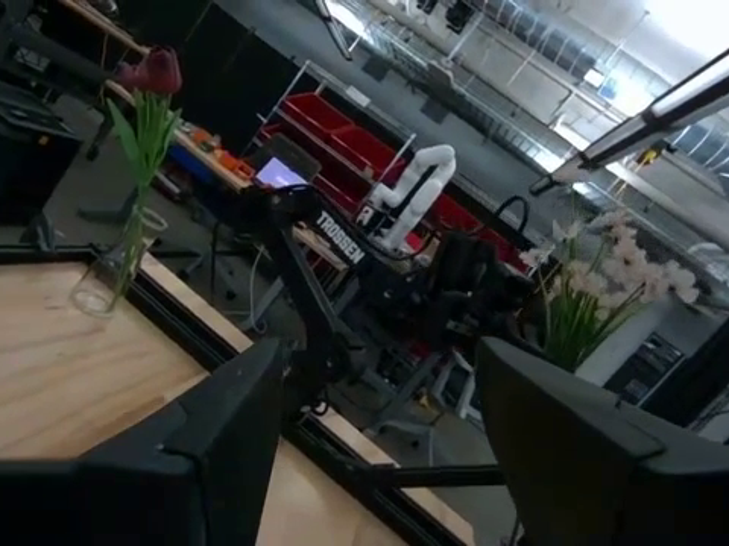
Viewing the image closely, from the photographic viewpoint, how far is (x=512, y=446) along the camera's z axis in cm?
9.0

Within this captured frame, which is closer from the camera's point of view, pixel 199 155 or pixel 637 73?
pixel 199 155

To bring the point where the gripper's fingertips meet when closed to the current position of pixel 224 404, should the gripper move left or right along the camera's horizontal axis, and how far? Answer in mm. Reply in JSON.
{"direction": "left", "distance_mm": 25}

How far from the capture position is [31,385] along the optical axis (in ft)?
1.434

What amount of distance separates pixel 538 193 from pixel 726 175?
58.15 inches

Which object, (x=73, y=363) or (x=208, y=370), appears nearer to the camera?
(x=73, y=363)

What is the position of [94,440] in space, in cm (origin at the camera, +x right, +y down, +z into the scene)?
(-24.9, 15.5, 43.6)

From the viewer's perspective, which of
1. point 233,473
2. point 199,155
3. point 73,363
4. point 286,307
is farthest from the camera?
point 286,307

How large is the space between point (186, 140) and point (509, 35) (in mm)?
2926

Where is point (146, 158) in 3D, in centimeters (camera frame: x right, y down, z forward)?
(-26.1, -13.7, 57.3)

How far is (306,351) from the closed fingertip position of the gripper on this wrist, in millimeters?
568

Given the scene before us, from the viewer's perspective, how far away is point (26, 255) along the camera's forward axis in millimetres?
593

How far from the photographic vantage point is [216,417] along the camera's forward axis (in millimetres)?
68

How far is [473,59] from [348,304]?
285.8cm

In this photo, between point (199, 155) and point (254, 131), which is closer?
point (199, 155)

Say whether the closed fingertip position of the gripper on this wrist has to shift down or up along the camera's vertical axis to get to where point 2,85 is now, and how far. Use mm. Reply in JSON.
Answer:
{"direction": "up", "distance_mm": 887}

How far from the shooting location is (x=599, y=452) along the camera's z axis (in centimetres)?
6.6

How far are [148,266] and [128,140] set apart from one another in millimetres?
303

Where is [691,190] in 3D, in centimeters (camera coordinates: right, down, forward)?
(263.1, -66.7, 408.4)

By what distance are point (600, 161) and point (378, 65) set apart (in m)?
2.354

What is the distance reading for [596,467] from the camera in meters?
0.067

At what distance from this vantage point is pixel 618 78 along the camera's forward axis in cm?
355.0

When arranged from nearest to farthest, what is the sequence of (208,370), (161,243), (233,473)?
(233,473), (208,370), (161,243)

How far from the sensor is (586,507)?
0.225ft

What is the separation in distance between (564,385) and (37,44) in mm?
3778

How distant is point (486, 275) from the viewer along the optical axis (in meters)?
0.584

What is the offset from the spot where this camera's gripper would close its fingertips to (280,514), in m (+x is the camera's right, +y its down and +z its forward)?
(-0.096, 0.243, 0.414)
